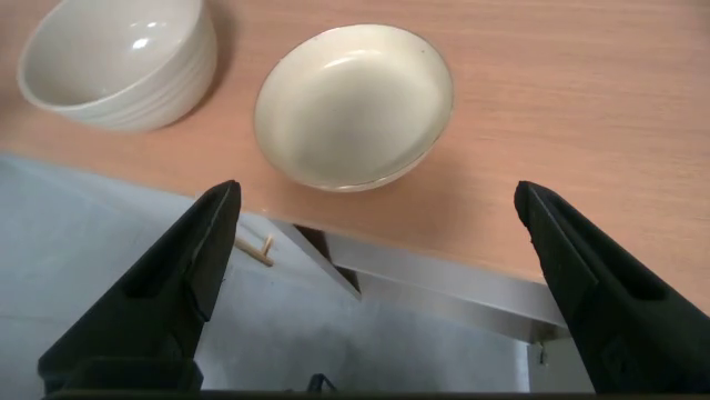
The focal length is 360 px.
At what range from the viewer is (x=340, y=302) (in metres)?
1.001

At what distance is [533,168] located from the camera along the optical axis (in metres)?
0.260

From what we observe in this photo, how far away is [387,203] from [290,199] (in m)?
0.077

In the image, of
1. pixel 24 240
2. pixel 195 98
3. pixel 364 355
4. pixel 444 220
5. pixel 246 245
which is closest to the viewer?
pixel 444 220

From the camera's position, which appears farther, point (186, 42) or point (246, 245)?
point (246, 245)

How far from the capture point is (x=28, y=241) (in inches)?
22.62

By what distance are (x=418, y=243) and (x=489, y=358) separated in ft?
2.489

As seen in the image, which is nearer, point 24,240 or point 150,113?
point 150,113

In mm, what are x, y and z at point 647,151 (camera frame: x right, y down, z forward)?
(207, -33, 250)

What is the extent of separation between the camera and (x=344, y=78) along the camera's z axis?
0.335 metres

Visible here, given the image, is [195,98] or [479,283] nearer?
[195,98]

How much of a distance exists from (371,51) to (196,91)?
0.520 feet

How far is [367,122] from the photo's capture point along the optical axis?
0.308 metres

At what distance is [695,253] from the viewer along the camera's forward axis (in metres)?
0.215

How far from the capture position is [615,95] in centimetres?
27.5

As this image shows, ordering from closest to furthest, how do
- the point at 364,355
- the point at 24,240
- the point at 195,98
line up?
the point at 195,98
the point at 24,240
the point at 364,355

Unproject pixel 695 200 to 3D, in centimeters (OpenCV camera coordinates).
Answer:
(21.9, 0.1, 22.8)

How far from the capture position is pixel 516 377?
0.834 metres

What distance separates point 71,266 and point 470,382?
0.872m

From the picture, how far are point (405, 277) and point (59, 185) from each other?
589 millimetres

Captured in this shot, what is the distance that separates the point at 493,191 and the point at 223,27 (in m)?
0.349

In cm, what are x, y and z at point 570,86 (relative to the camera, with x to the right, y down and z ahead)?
(17.5, -9.0, 28.7)

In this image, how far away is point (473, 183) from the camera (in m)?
0.263
